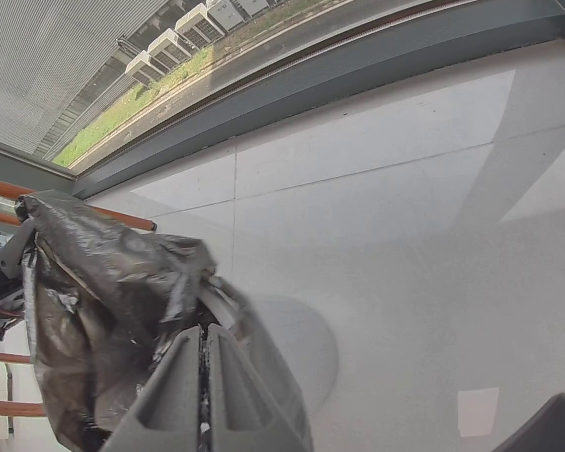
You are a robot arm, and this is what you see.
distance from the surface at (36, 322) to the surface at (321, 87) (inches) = 18.7
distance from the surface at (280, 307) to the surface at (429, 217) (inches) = 9.7
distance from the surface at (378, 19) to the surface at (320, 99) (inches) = 7.0
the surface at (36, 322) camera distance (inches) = 4.0
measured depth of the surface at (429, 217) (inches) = 13.3
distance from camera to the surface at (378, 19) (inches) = 14.4
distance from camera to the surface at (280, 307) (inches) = 15.8
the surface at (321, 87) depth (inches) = 16.1
